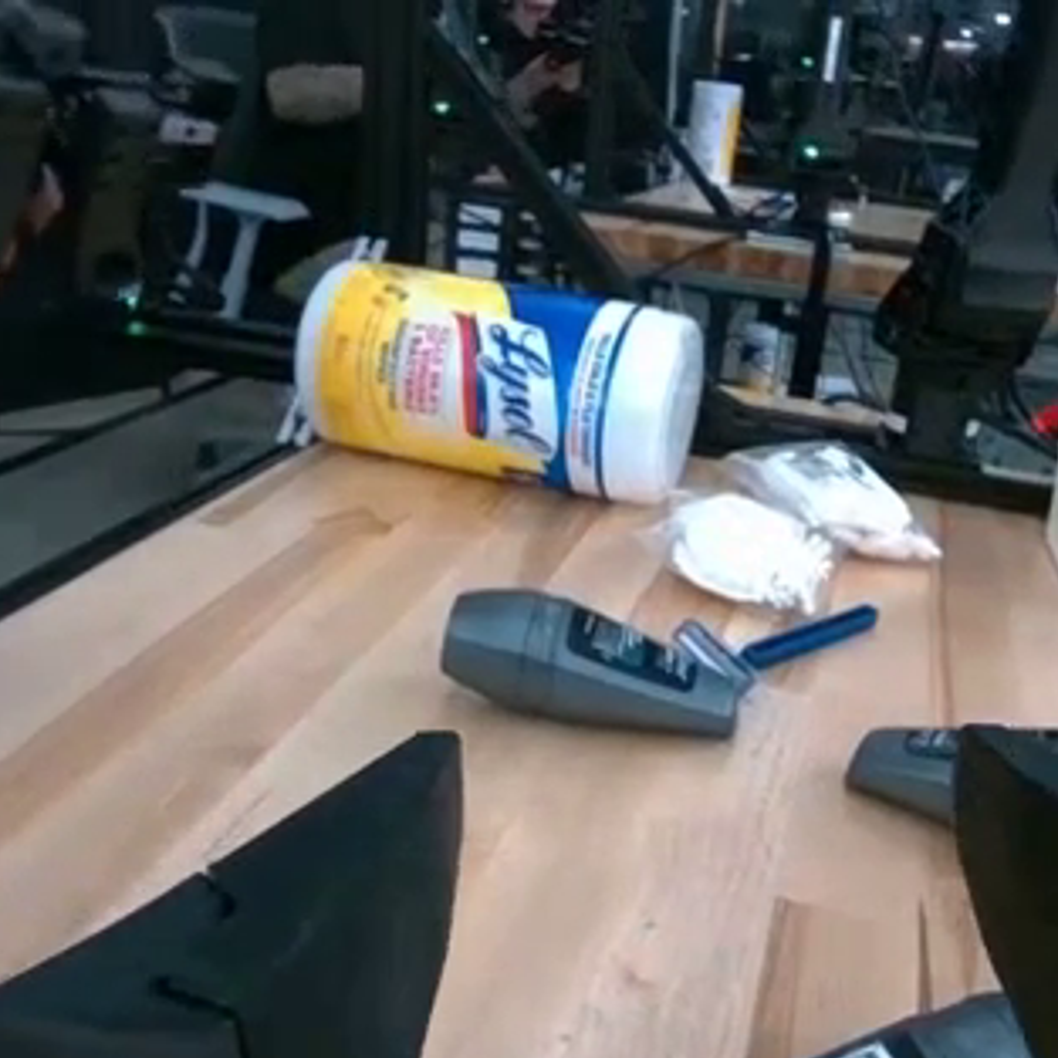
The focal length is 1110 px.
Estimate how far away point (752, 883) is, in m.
0.342
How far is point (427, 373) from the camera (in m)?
0.588
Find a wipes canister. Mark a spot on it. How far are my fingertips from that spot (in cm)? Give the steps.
Where the fingertips would meet: pixel (729, 786), depth ~ 10.9 cm
Wipes canister: pixel (501, 380), depth ~ 57.8 cm
Ahead = object depth - fingertip depth = 57.8 - 10.9 = 46.9 cm
Right of the fingertips ~ -7.4 cm
Down from the fingertips ~ -13.3 cm
Straight-line distance = sqrt(ahead**2 + right**2 + down**2) = sqrt(46.9**2 + (-7.4)**2 + (-13.3)**2) = 49.3 cm
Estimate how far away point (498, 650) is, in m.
0.393
